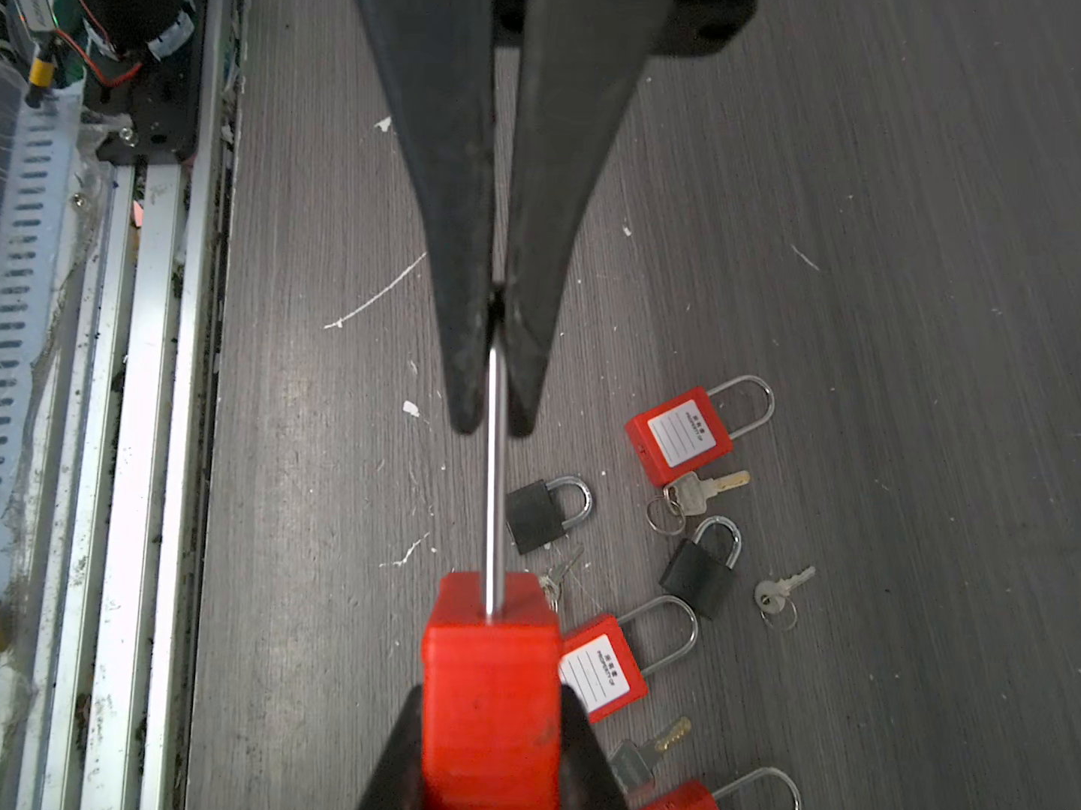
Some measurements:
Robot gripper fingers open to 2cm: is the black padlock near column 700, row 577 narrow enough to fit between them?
no

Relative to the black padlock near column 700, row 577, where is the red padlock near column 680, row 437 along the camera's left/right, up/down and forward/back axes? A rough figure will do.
left 1cm / up 7cm / forward 1cm

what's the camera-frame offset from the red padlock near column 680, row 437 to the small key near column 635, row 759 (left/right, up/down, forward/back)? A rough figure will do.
left 3cm / down 16cm / back 2cm

